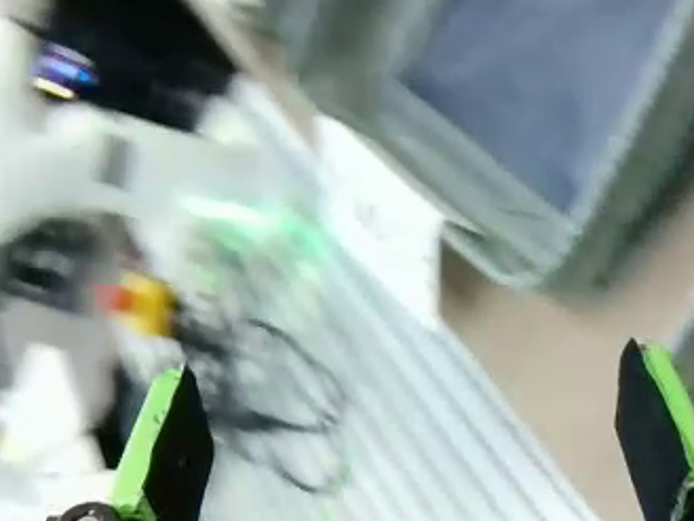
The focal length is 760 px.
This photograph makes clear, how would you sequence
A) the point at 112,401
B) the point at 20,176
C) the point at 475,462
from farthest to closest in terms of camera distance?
the point at 112,401 → the point at 20,176 → the point at 475,462

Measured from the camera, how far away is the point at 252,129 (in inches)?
38.07

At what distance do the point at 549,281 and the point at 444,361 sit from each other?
326 millimetres

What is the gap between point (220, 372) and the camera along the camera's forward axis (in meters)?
0.932

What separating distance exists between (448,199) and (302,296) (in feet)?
1.296

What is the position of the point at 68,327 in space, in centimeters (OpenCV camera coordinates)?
(-103.3, 26.1, 273.8)

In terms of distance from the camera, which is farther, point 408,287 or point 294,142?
point 294,142

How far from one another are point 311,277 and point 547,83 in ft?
1.417

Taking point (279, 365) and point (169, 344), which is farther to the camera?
point (169, 344)

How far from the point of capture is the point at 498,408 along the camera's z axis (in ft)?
2.124

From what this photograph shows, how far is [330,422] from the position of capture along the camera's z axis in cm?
80.5

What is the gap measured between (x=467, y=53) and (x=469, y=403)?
1.016 feet

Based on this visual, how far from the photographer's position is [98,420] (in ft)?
3.576

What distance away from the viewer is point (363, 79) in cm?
58.0

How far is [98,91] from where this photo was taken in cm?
248.3

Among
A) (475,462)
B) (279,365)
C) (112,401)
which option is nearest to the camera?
(475,462)

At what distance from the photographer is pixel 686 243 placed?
40.7cm

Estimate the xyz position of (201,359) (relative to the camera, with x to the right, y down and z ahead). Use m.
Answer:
(-0.184, 0.127, 0.962)

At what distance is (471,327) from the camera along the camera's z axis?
0.515m

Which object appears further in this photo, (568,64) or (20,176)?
(20,176)

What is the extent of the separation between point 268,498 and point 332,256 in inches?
11.52

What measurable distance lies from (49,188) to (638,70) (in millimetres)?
609

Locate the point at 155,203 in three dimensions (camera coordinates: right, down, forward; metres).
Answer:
(-0.222, -0.064, 0.873)
